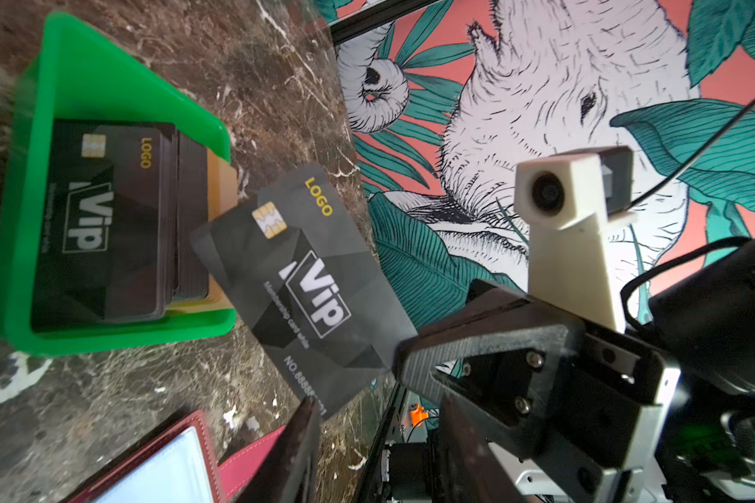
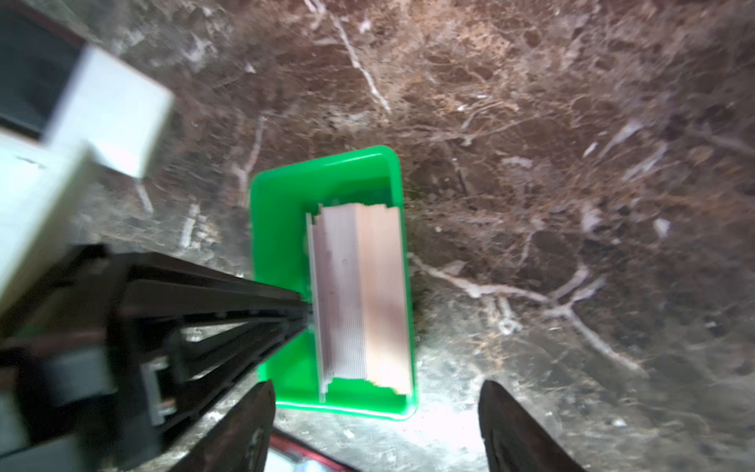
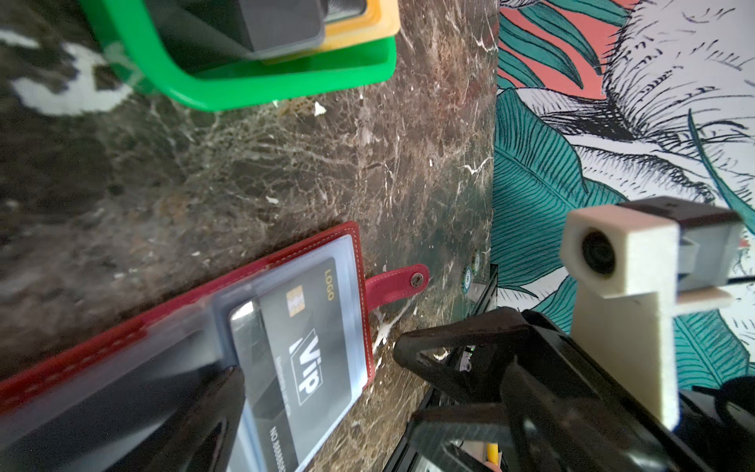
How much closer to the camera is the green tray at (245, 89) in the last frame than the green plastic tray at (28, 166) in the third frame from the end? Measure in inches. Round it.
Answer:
2in
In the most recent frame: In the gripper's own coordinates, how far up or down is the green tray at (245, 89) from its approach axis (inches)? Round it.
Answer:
3in up
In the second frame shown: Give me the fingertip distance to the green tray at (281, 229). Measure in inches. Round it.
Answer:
5in
